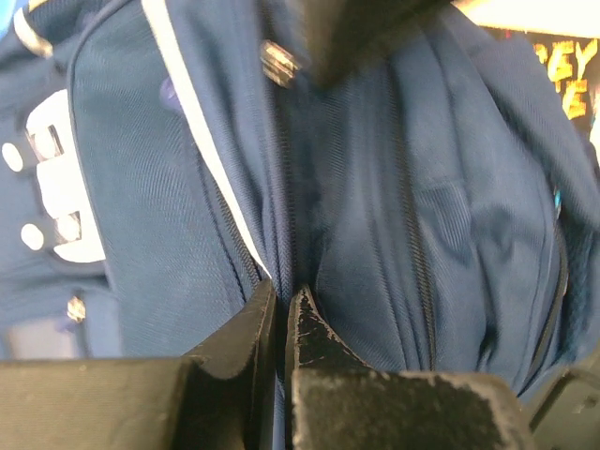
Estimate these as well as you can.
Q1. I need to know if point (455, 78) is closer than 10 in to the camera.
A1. Yes

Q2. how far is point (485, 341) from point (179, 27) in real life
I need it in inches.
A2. roughly 7 in

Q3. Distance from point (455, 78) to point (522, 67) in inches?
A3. roughly 1 in

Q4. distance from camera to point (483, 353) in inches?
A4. Around 6 in.

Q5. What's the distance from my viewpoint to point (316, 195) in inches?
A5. I'd say 5 in.

